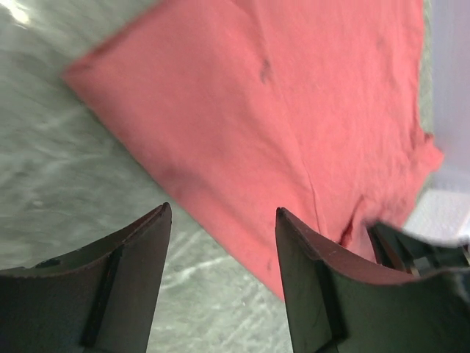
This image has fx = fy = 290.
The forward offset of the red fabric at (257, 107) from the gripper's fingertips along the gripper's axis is 4.6 inches.
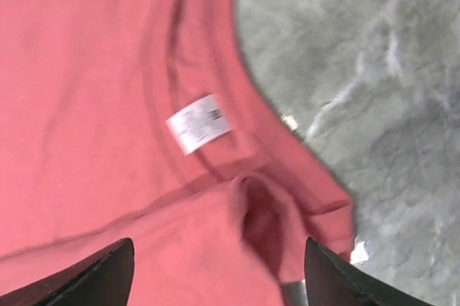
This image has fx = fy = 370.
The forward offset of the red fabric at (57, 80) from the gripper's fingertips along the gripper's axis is 6.8 inches.
